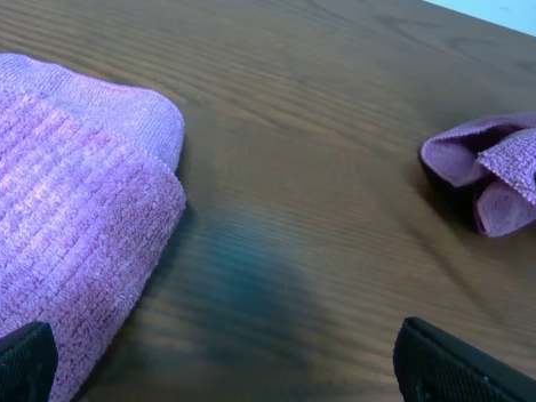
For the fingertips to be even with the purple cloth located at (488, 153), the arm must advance 5.2 in.
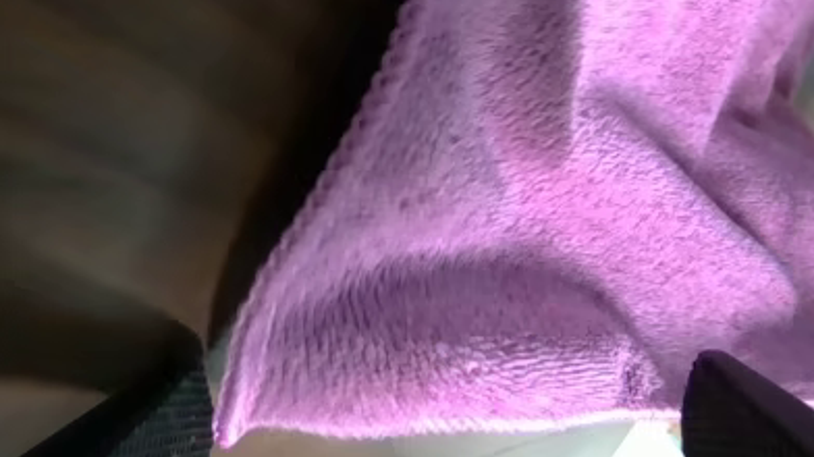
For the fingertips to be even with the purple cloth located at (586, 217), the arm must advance 2.2 in.
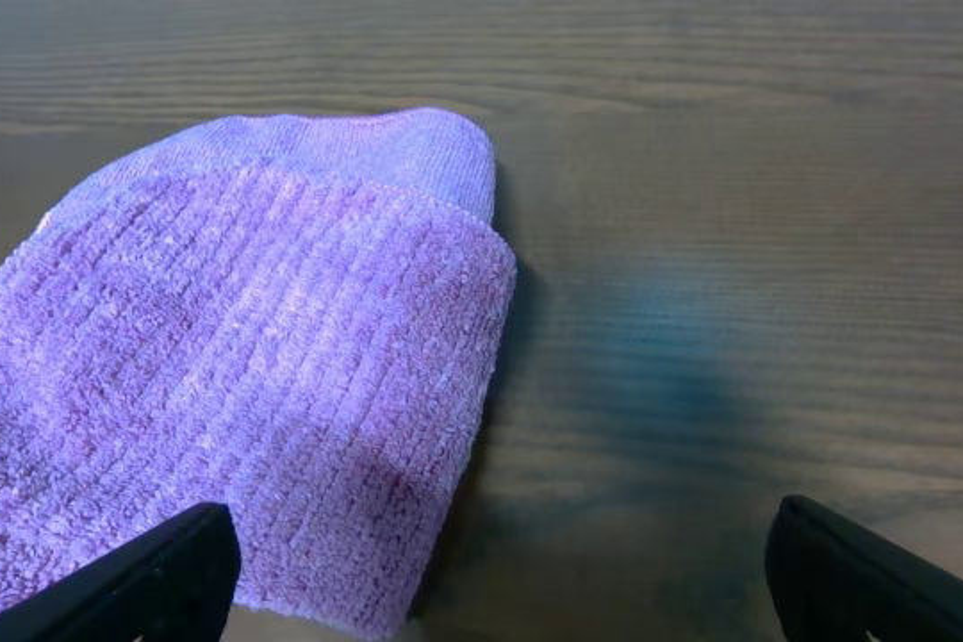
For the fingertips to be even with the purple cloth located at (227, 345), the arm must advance 2.8 in.
